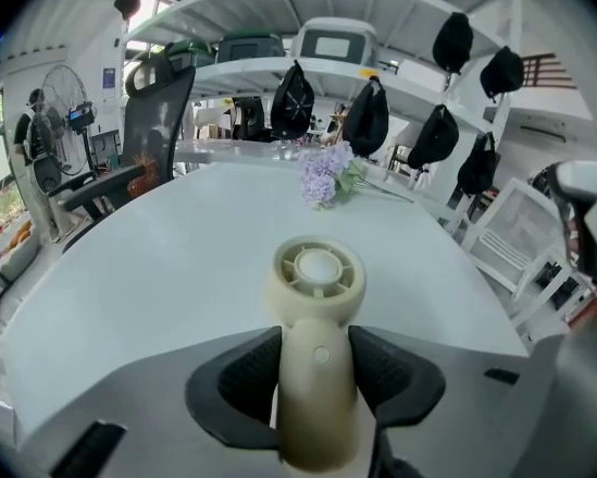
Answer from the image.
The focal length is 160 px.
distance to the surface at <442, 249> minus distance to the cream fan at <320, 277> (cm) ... 10.8
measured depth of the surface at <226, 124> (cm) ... 224.6
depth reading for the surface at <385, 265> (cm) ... 17.4
